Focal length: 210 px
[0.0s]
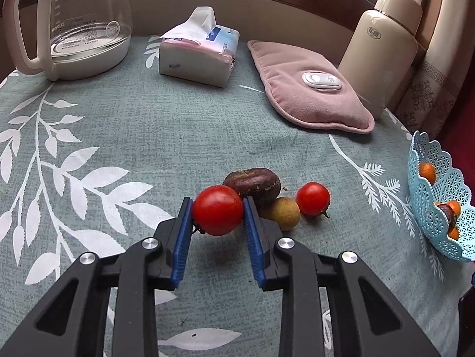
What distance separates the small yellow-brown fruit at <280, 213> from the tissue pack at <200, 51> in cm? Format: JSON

{"answer_cm": 19.7}

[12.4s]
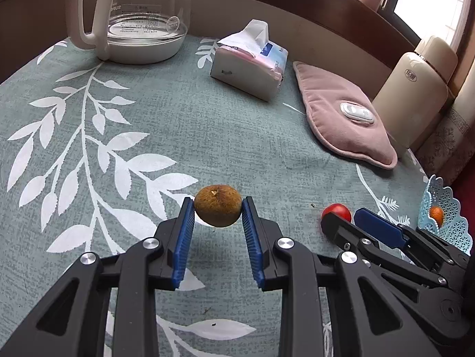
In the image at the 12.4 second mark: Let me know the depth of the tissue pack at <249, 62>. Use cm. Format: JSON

{"answer_cm": 25.0}

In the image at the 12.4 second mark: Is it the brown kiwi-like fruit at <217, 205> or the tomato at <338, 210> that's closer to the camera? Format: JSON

{"answer": "brown kiwi-like fruit"}

